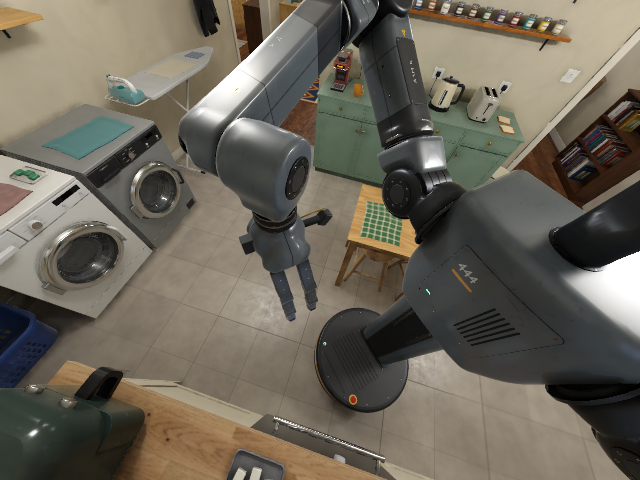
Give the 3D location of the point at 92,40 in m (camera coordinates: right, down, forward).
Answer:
(-1.641, -1.439, 1.618)

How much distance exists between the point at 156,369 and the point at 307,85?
6.326 feet

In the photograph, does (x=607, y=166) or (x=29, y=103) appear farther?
(x=607, y=166)

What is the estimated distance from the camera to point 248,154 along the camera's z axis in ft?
0.675

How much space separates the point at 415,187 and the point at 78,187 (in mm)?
1808

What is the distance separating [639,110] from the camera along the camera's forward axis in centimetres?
235.9

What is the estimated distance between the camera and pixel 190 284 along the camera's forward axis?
1835 millimetres

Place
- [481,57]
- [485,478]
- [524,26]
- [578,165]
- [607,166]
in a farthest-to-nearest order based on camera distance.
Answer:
[578,165], [607,166], [481,57], [524,26], [485,478]

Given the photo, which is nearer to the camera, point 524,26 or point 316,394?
point 316,394

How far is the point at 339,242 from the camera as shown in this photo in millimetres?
2184

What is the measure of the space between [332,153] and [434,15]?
4.205 feet

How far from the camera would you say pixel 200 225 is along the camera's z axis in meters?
2.158

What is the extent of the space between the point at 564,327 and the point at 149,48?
3.104m

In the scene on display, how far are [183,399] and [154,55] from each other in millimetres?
2792

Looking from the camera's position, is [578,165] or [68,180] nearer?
[68,180]

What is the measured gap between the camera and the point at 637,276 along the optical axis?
0.278 meters

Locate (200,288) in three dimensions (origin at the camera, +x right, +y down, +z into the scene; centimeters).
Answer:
(-97.2, 39.4, 182.3)

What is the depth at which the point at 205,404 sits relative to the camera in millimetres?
1098

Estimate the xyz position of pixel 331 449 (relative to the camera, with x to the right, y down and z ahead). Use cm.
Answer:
(5.0, 91.4, 97.8)

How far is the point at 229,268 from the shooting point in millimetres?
1940

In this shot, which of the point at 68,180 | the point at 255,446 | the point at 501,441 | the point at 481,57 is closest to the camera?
the point at 255,446

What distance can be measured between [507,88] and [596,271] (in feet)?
8.405

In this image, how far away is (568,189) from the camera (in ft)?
9.426
